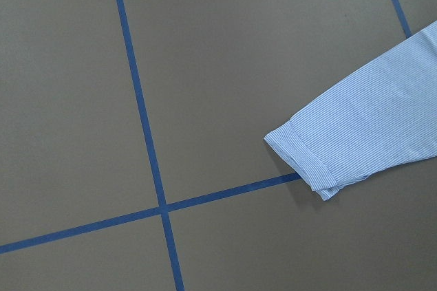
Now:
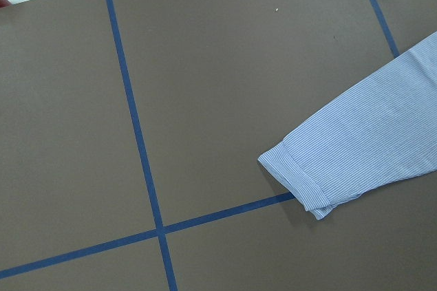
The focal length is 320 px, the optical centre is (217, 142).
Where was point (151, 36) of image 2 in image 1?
[157, 9]
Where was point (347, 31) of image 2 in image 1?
[359, 10]
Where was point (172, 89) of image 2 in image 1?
[177, 65]
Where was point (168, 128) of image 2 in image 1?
[173, 105]
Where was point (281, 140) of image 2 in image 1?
[289, 119]
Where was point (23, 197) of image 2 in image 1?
[23, 171]
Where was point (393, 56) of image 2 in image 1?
[405, 36]
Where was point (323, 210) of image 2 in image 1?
[330, 190]
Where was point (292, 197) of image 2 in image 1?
[298, 178]
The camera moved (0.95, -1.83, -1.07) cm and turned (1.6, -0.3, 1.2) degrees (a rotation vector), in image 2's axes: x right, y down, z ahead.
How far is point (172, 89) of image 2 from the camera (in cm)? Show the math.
In image 1: (177, 65)
Lens distortion: small
With the camera's turn undone = (177, 65) rotated by (-1.6, 0.3, -1.2) degrees = (177, 75)
Disparity in y = 75 - 89 = -14 px
Pixels from centre = 75 - 142 = -67 px
Depth = (focal length · move down - pixels from centre · move ahead) / disparity = (320 · (-1.83) - (-67) · (-1.07)) / (-14) = (-585.6 - 71.69) / (-14) = -657.29 / (-14) = 46.9 cm
